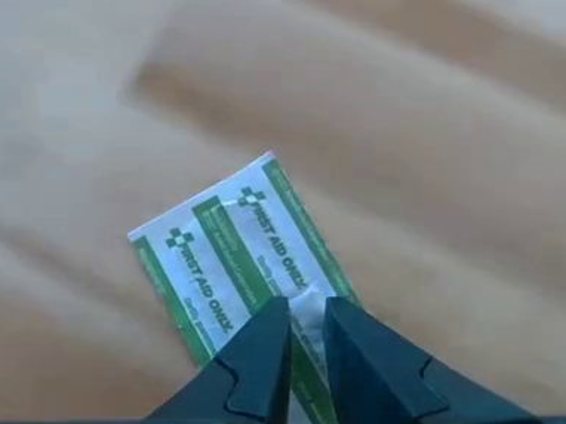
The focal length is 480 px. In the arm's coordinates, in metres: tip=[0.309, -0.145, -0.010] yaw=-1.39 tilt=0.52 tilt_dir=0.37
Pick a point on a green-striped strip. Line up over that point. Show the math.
Green-striped strip: pixel (295, 208)
Spot straight below the gripper: (314, 317)
Error right in the picture ≈ -0.005 m
Error up in the picture ≈ 0.025 m
Picture right, in the arm's axes = (cos(yaw), sin(yaw)) = (cos(-1.39), sin(-1.39)) = (0.180, -0.984)
Picture up, in the arm's axes = (-sin(yaw), cos(yaw)) = (0.984, 0.180)
Move = error right × picture right + error up × picture up = -0.005 × (0.180, -0.984) + 0.025 × (0.984, 0.180) = (0.024, 0.009) m
New position = tip + move = (0.309, -0.145) + (0.024, 0.009) = (0.333, -0.136) m
Distance to move = √(0.024² + 0.009²) = 0.026 m
Lined up to begin with (within 0.02 m)? 0.026 ≥ 0.02, so no
